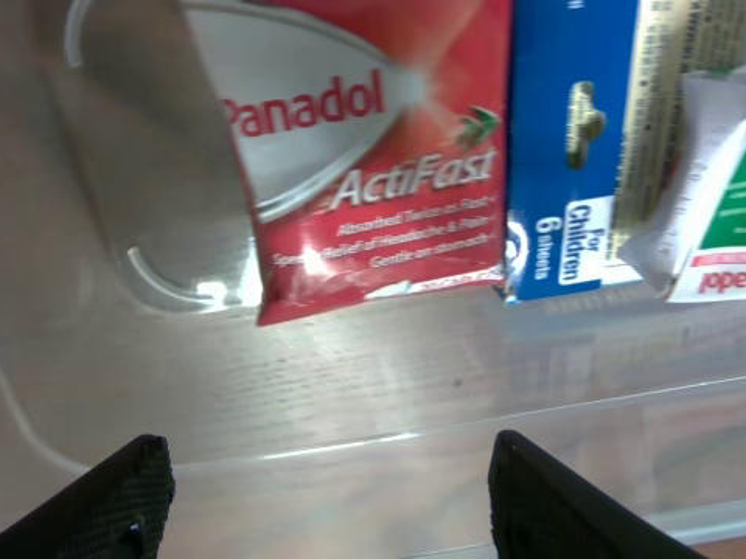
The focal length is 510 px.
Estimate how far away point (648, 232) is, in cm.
12.9
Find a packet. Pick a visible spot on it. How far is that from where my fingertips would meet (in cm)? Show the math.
Where the fingertips would meet: pixel (313, 458), depth ≈ 9.5 cm
Packet: pixel (720, 249), depth ≈ 12.0 cm
Ahead = object depth − fingertip depth = 12.0 − 9.5 = 2.5 cm
Right of the fingertips ≈ 9.8 cm
Down from the fingertips ≈ -4.1 cm
Distance = √(ahead² + right² + down²) = √(2.5² + 9.8² + (-4.1)²) = 10.9 cm
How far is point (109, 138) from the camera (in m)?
0.147
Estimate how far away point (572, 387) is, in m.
0.202
